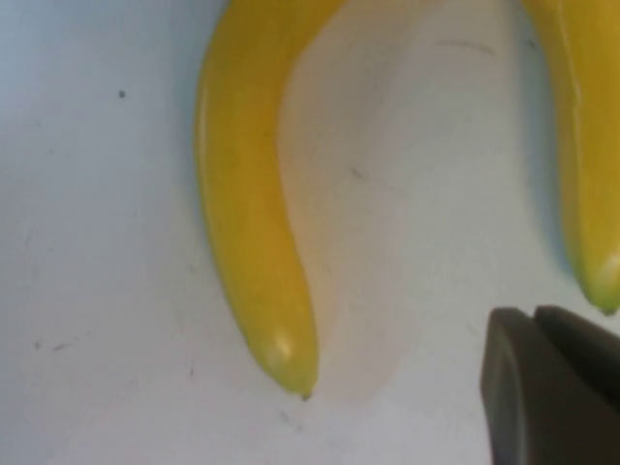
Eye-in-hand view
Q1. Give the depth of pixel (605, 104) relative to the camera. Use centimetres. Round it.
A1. 21 cm.

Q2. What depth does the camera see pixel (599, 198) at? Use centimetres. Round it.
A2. 21 cm.

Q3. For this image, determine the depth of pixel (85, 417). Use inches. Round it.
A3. 11 in.

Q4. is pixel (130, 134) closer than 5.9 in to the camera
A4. No.

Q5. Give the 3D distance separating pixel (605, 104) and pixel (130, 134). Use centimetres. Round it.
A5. 20 cm.

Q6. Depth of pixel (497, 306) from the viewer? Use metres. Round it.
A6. 0.25 m.

